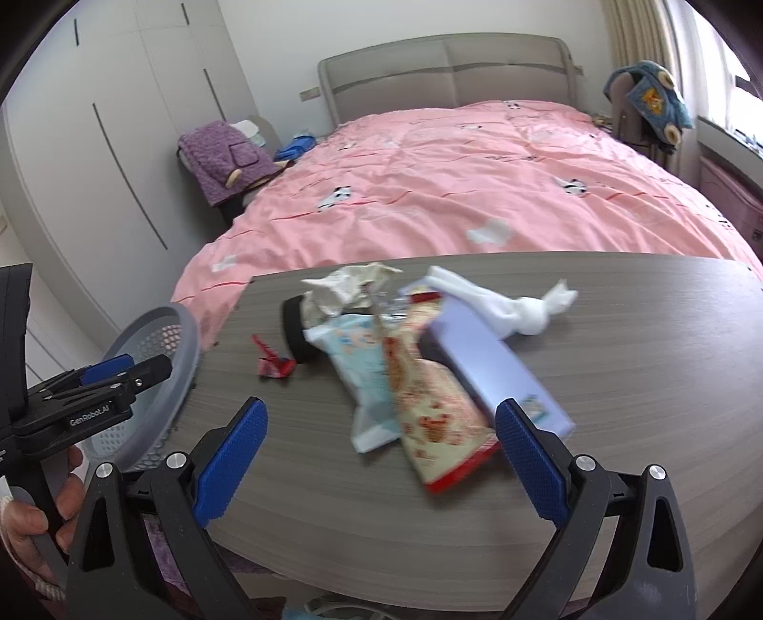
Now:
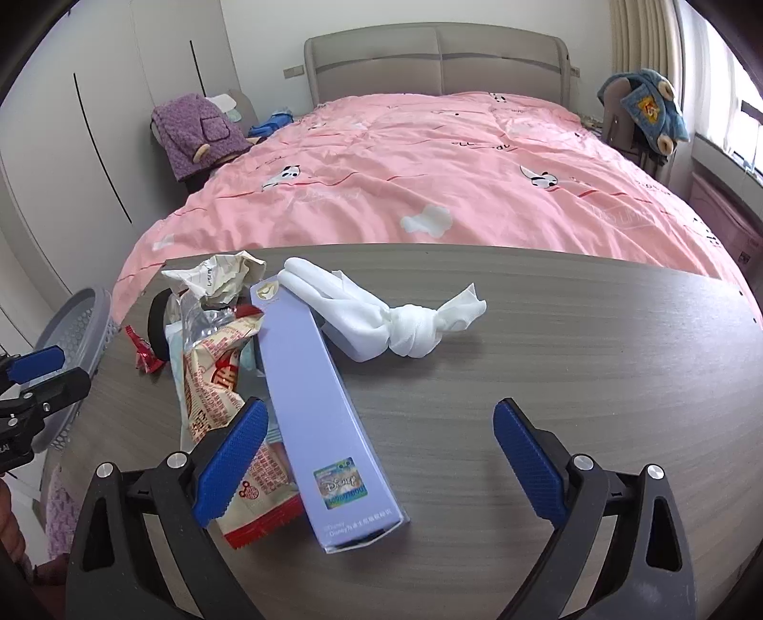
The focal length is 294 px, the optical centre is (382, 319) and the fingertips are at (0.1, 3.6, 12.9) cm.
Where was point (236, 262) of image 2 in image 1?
[371, 272]
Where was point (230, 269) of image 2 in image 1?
[364, 278]
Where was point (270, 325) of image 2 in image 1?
[448, 319]
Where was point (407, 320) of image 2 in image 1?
[529, 307]
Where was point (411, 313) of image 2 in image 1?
[529, 302]
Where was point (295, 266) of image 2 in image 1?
[437, 272]
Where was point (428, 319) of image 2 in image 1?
[538, 306]
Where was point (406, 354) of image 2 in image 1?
[526, 333]
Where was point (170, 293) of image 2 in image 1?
[299, 301]
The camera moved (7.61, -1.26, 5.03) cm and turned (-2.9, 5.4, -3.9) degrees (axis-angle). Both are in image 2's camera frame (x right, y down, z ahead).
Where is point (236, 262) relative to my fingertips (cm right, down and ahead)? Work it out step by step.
In image 1: (371, 272)
Lens distortion: too large to triangulate
Depth ~ 18.3 cm
Right of the camera ~ -10.1 cm
Down from the camera ~ -4.0 cm
Offset = (right, down, depth) - fingertips = (-10.1, -4.0, 18.3) - (0.1, 3.6, 12.9) = (-10.2, -7.6, 5.4) cm
Between the fingers? no
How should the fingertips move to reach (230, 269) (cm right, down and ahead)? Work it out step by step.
In image 1: (364, 278)
Lens distortion: too large to triangulate
Depth ~ 18.2 cm
Right of the camera ~ -10.5 cm
Down from the camera ~ -3.5 cm
Offset = (right, down, depth) - fingertips = (-10.5, -3.5, 18.2) - (0.1, 3.6, 12.9) = (-10.6, -7.1, 5.3) cm
Between the fingers? no
